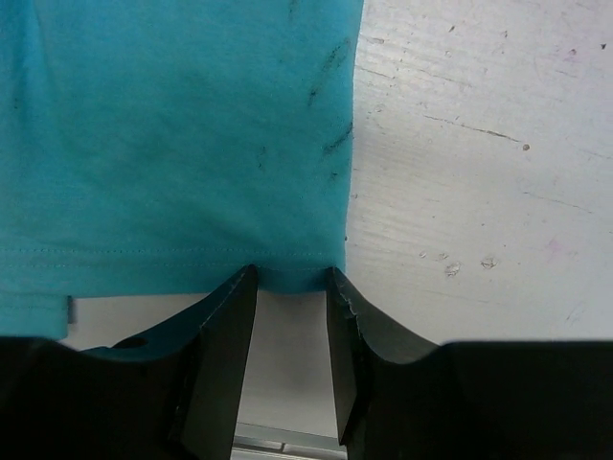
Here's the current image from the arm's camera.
Query: Is the point at (x=58, y=310) further back in the scene than the point at (x=80, y=98)?
A. No
B. Yes
Result: B.
Query: Is it the case that the point at (x=123, y=154) is closer to the camera than the point at (x=205, y=425)?
A. No
B. Yes
Result: A.
Query: What's the range from the camera to the point at (x=487, y=149)?
A. 3in
B. 6in
C. 2in
Result: B.
Query: distance from the point at (x=205, y=425) to the point at (x=58, y=310)?
A. 12in
B. 6in
C. 4in
D. 8in
Result: C.
Query: Not the pixel distance, the real one: how far is the point at (x=123, y=154) from the point at (x=487, y=149)?
A. 5in
B. 4in
Result: A.
Query: What's the distance between the point at (x=233, y=212) and the point at (x=559, y=227)?
A. 5in
B. 3in
Result: A.
